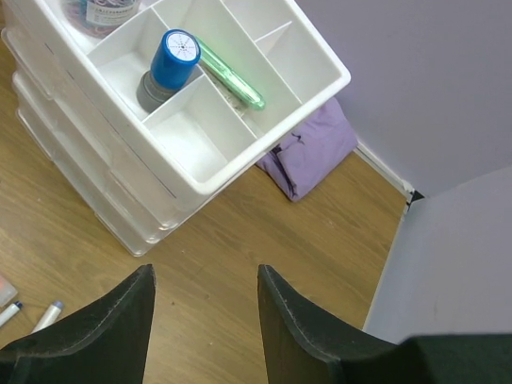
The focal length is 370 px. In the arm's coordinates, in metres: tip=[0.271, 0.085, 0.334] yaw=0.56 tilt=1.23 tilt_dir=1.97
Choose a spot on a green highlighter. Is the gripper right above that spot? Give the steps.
Green highlighter: pixel (232, 76)
Where the gripper would land: (104, 323)
Error right in the image: about 0.057 m
Error up in the image: about 0.181 m
Image right, in the arm's axes = (cos(yaw), sin(yaw)) = (cos(0.56), sin(0.56)) = (0.847, 0.531)
Image up, in the arm's axes = (-sin(yaw), cos(yaw)) = (-0.531, 0.847)
Move = error right * image right + error up * image up = 0.057 * (0.847, 0.531) + 0.181 * (-0.531, 0.847) = (-0.048, 0.184) m
New position = tip + move = (0.271, 0.085) + (-0.048, 0.184) = (0.223, 0.269) m
Length of the move = sqrt((-0.048)^2 + 0.184^2) = 0.190 m
Lined up (within 0.02 m)? 0.190 >= 0.02, so no
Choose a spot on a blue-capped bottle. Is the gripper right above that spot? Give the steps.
Blue-capped bottle: pixel (173, 58)
Where the gripper would land: (104, 323)
Error right in the image: about -0.002 m
Error up in the image: about 0.150 m
Image right, in the arm's axes = (cos(yaw), sin(yaw)) = (cos(0.56), sin(0.56)) = (0.847, 0.531)
Image up, in the arm's axes = (-sin(yaw), cos(yaw)) = (-0.531, 0.847)
Move = error right * image right + error up * image up = -0.002 * (0.847, 0.531) + 0.150 * (-0.531, 0.847) = (-0.081, 0.126) m
New position = tip + move = (0.271, 0.085) + (-0.081, 0.126) = (0.190, 0.211) m
Length of the move = sqrt((-0.081)^2 + 0.126^2) = 0.150 m
Lined up (within 0.02 m)? 0.150 >= 0.02, so no
